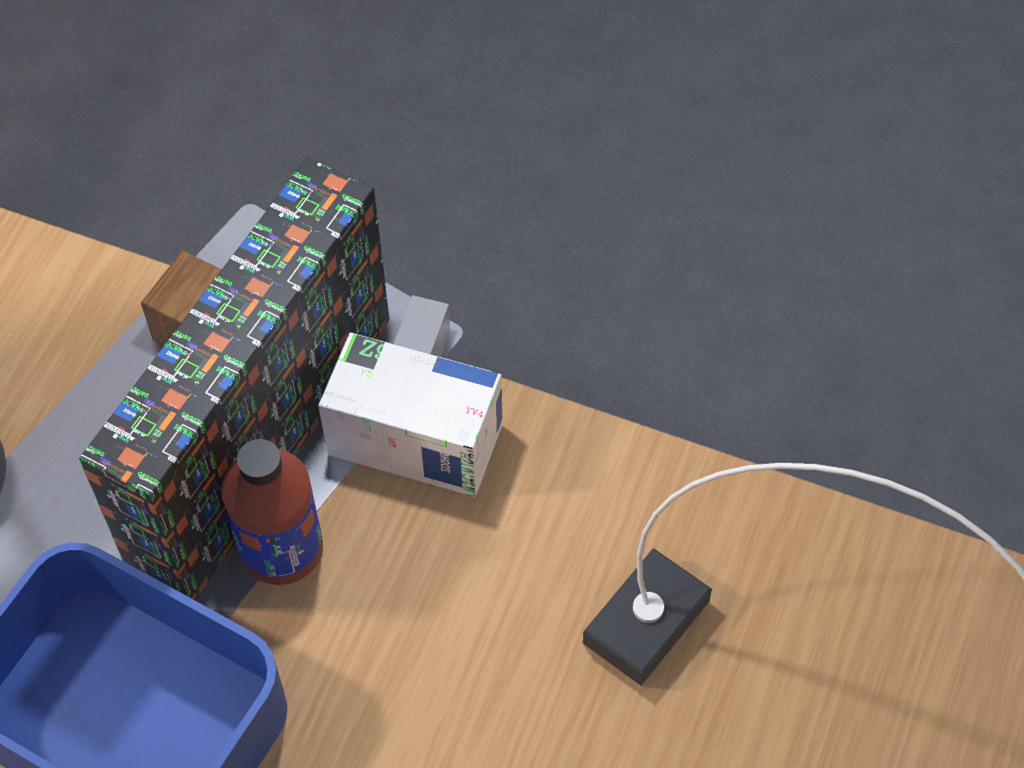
<question>Give me the depth of the box located at column 412, row 414. Answer in m. A rough figure will do. Digits only.</question>
<answer>1.4</answer>
<question>How far into the scene is the spot at column 572, row 28, counting from the camera in m? A rough figure will do. Digits only.</question>
<answer>2.8</answer>
<question>Say how far the box located at column 412, row 414 is from the spot at column 176, row 710. Answer in m. A rough figure will do. Digits only.</question>
<answer>0.3</answer>
<question>how far away is the bottle located at column 272, row 513 from the camera in this shot
Answer in m. A rough figure will do. Digits only.</question>
<answer>1.4</answer>
<question>Which of these is closer to the viewer: the spot at column 277, row 681 or the spot at column 210, row 258?</question>
<answer>spot at column 277, row 681</answer>
